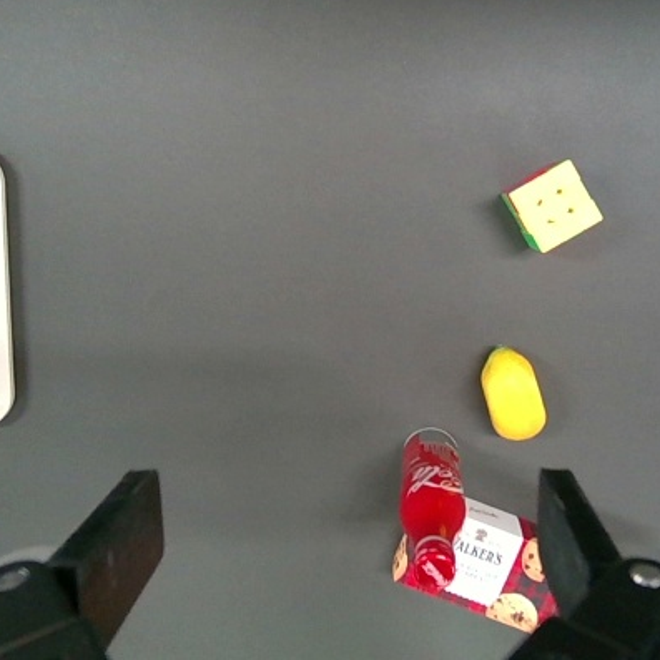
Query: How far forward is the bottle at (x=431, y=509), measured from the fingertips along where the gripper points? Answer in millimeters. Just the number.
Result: 295
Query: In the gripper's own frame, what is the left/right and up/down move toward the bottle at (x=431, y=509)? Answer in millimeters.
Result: right by 43, down by 168
